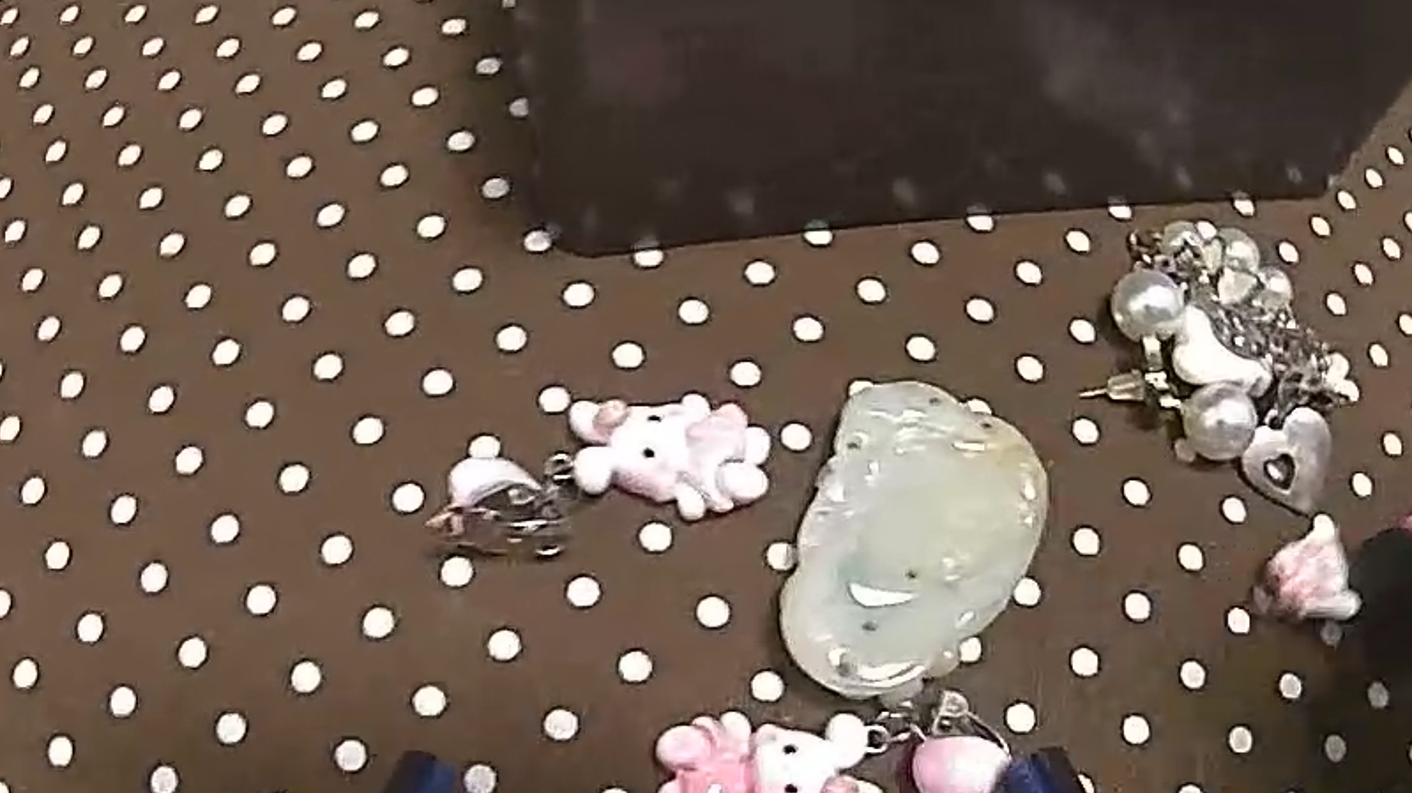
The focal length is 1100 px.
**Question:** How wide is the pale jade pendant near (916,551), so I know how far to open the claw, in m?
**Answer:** ~0.028 metres

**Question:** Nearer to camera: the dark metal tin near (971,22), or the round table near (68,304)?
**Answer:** the dark metal tin

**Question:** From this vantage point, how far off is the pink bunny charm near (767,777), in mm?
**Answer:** ~124 millimetres

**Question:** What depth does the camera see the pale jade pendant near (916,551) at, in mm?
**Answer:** ~134 millimetres

